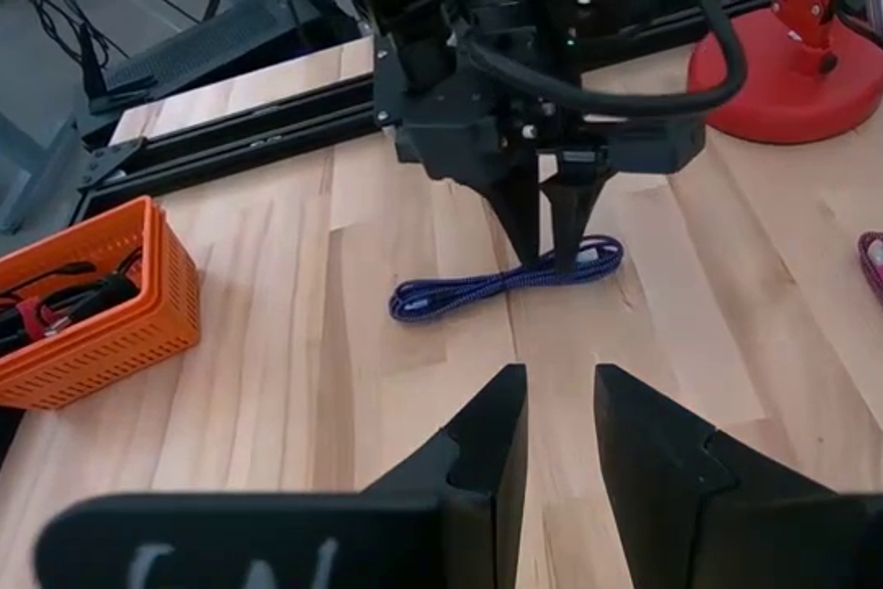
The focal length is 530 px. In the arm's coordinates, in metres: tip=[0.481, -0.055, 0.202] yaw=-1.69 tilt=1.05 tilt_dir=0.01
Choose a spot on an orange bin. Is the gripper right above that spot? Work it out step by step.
Orange bin: at (87, 311)
Spot straight below the gripper: (626, 588)
Offset right in the image ≈ -0.344 m
Offset up in the image ≈ 0.169 m
Image right, in the arm's axes = (cos(yaw), sin(yaw)) = (cos(-1.69), sin(-1.69)) = (-0.119, -0.993)
Image up, in the arm's axes = (-sin(yaw), cos(yaw)) = (0.993, -0.119)
Move = offset right × image right + offset up × image up = -0.344 × (-0.119, -0.993) + 0.169 × (0.993, -0.119) = (0.209, 0.321) m
Target = tip + move = (0.481, -0.055) + (0.209, 0.321) = (0.690, 0.266) m
Length of the move = √(0.209² + 0.321²) = 0.383 m
Lined up (within 0.02 m)? 0.383 ≥ 0.02, so no
